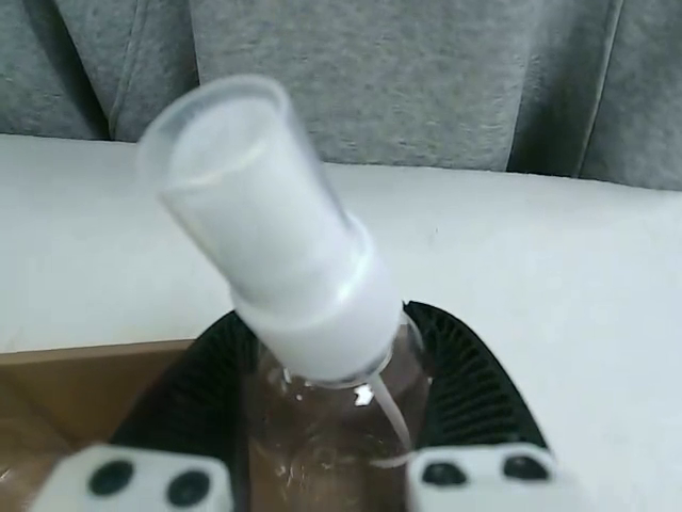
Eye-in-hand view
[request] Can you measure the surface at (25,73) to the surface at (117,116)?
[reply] ~65 mm
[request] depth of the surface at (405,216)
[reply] Its depth is about 274 mm.
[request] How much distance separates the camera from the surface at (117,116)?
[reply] It's 349 mm away.
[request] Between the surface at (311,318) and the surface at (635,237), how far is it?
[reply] About 240 mm.
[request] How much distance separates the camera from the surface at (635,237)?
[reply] I'd estimate 262 mm.
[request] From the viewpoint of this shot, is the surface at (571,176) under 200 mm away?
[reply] no
